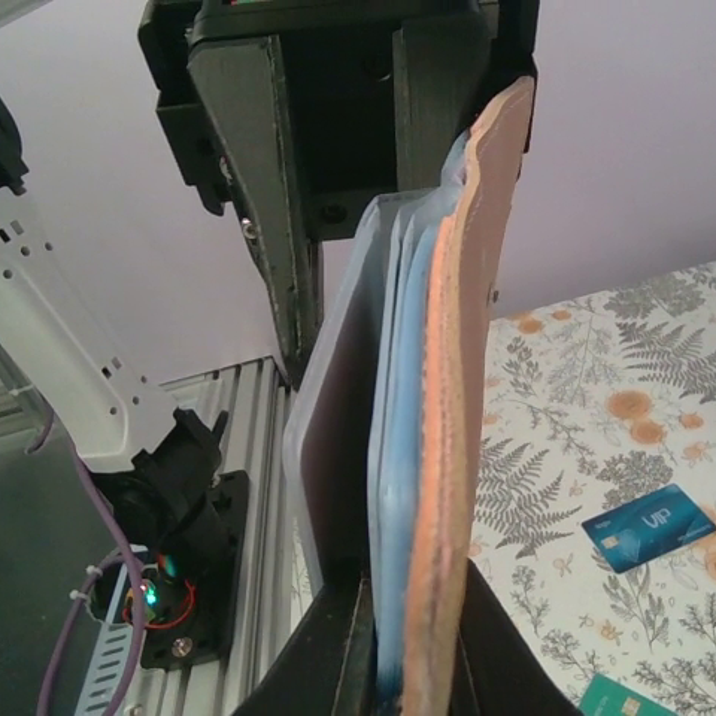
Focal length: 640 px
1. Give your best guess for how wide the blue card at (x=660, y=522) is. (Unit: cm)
5.0 cm
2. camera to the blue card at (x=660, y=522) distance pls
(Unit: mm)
489 mm
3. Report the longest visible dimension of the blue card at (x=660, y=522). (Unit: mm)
84 mm
